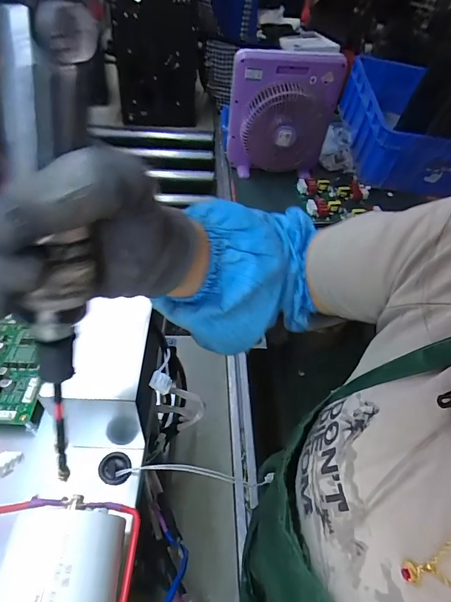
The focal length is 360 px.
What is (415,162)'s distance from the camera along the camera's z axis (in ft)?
3.588

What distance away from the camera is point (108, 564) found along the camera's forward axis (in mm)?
230

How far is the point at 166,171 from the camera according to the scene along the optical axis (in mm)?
1195

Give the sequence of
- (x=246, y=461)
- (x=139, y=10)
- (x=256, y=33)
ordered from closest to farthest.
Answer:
(x=246, y=461), (x=139, y=10), (x=256, y=33)

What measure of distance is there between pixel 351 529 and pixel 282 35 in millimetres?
2271

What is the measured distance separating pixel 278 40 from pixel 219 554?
224.4 cm

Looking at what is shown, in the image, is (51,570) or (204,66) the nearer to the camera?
(51,570)

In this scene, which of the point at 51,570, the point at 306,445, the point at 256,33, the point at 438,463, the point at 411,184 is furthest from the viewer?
the point at 256,33

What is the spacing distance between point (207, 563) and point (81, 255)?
0.554 meters

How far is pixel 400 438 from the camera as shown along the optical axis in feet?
0.689

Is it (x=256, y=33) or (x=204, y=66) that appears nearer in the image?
(x=204, y=66)

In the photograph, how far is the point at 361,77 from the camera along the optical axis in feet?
4.161

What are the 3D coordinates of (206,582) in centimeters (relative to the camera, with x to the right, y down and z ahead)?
(-2.8, 41.1, 52.4)

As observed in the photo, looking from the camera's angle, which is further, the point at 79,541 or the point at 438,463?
the point at 79,541

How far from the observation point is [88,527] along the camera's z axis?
0.780 feet

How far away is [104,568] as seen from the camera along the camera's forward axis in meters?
0.227

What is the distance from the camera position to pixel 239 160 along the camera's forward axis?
3.693 ft

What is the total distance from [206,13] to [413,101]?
0.710 meters

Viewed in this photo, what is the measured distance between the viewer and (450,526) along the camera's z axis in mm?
179

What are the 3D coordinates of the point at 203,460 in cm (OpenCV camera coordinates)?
(-4.0, 28.8, 64.6)

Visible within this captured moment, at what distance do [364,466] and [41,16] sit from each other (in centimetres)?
26.8

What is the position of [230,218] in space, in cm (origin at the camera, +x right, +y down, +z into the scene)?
(0.4, -6.2, 27.1)

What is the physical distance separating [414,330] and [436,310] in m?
0.018
